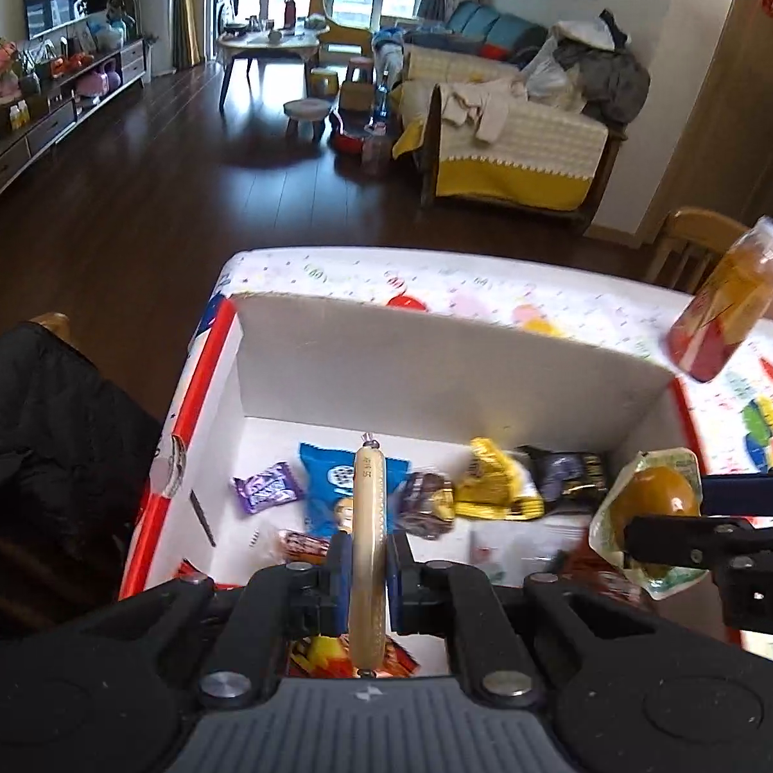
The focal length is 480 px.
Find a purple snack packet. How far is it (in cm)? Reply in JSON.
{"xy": [274, 485], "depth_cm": 29.5}
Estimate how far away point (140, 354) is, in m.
1.305
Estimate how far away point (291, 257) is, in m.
0.444
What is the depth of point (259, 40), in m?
2.352
